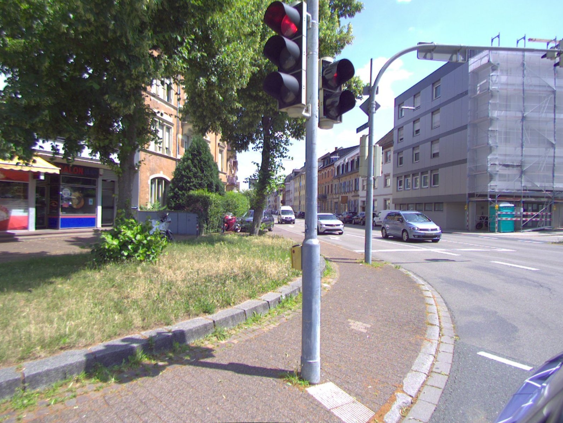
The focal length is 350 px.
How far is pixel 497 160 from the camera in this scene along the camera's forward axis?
30.1 meters

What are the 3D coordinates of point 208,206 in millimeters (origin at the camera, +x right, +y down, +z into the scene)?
(-4016, -291, 18769)

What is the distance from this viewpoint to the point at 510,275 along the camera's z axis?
8508 mm

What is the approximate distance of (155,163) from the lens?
20915mm

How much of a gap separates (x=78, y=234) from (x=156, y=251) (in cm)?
1034

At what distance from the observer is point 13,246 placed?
1173 centimetres

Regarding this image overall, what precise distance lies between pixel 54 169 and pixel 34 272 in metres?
8.72

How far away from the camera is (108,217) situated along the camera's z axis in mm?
19601

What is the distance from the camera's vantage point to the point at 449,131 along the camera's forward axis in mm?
32673

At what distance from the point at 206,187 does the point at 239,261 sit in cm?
1465

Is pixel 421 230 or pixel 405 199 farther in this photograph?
pixel 405 199

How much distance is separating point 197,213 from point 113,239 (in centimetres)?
1196

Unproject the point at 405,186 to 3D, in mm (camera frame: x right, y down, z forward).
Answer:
(13771, -2669, 40276)

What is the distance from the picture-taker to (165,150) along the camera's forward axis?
22.2 m

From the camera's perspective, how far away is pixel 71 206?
54.8 feet

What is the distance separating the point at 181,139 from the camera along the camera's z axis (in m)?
23.8

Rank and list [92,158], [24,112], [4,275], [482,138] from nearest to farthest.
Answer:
1. [24,112]
2. [4,275]
3. [92,158]
4. [482,138]

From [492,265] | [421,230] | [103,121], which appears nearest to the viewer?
[103,121]

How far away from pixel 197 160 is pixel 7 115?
53.7 ft

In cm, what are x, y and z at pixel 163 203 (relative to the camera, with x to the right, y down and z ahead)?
(-768, -47, 2205)

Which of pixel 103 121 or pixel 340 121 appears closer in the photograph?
pixel 340 121

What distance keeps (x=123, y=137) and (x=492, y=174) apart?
28964 mm

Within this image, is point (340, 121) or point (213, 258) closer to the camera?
point (340, 121)
